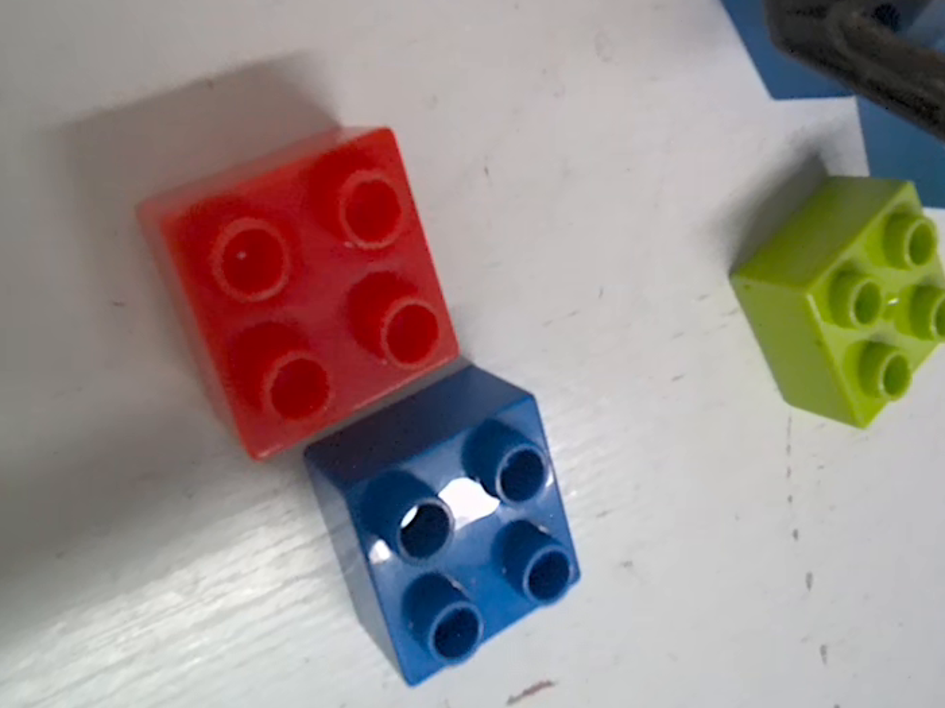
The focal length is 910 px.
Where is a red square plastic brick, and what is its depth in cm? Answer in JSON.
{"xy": [291, 246], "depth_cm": 11.0}
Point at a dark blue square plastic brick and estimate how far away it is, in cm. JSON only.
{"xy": [436, 482], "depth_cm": 12.5}
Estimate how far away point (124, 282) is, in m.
0.12
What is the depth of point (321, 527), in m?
0.14
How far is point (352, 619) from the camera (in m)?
0.14
